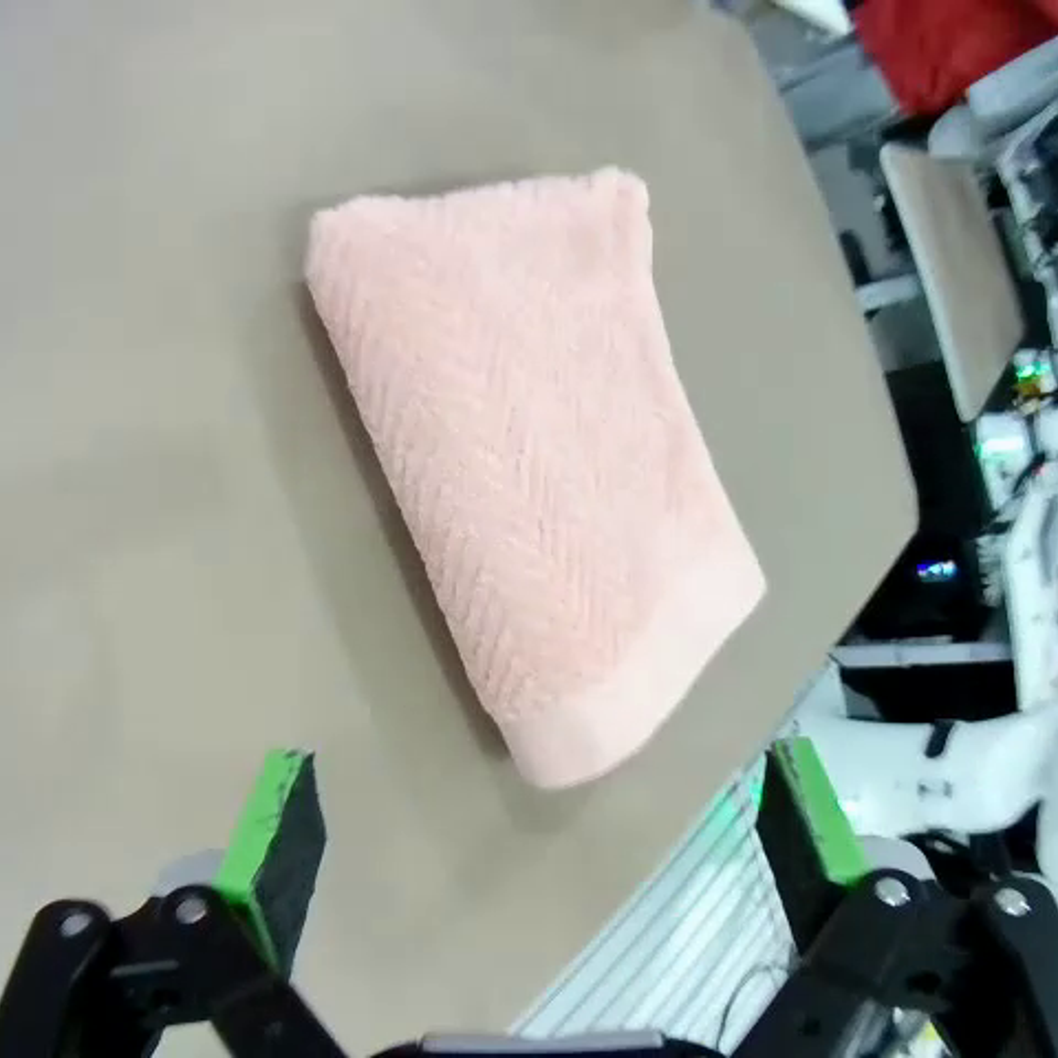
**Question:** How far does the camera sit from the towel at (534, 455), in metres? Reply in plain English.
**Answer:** Looking through the camera, the towel at (534, 455) is about 0.341 m away.

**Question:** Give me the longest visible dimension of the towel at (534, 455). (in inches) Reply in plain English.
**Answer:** The estimated length of the towel at (534, 455) is 10.2 in.

